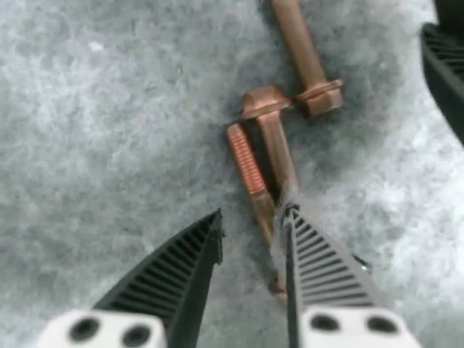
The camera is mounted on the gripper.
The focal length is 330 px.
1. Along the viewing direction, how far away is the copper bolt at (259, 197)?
About 0.128 metres
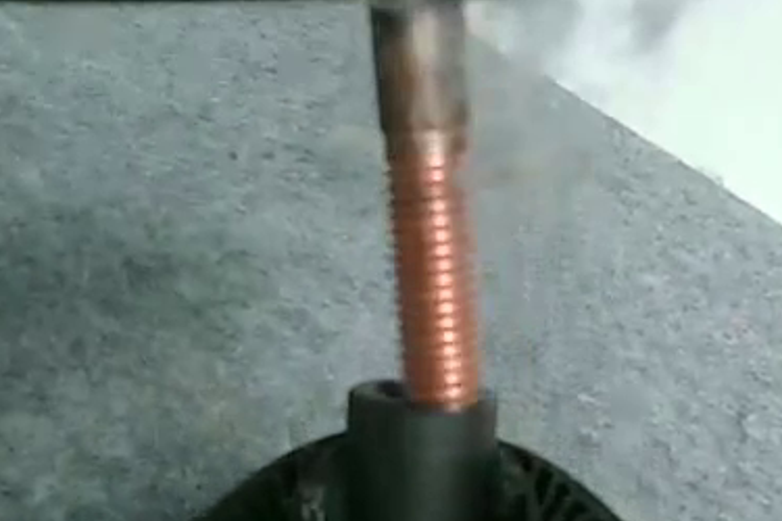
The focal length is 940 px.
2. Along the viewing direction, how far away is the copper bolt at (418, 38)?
About 0.101 metres
